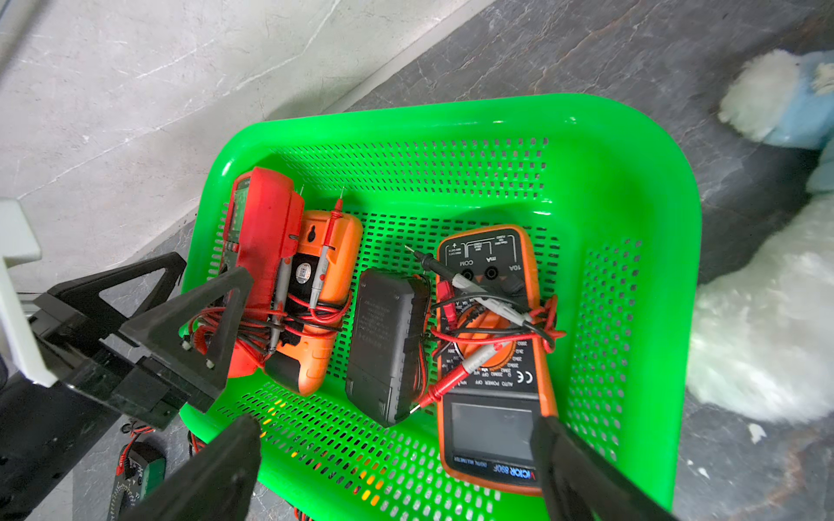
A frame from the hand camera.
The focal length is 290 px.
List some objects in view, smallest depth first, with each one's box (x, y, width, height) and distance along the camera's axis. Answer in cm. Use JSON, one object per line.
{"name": "green plastic basket", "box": [181, 94, 520, 427], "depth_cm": 17.9}
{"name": "orange digital multimeter", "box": [437, 225, 120, 270], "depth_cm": 20.2}
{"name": "red multimeter", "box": [220, 167, 84, 211], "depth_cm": 24.9}
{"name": "orange digital multimeter", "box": [263, 211, 100, 185], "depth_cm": 27.2}
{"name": "dark green multimeter", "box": [107, 442, 58, 79], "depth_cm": 39.0}

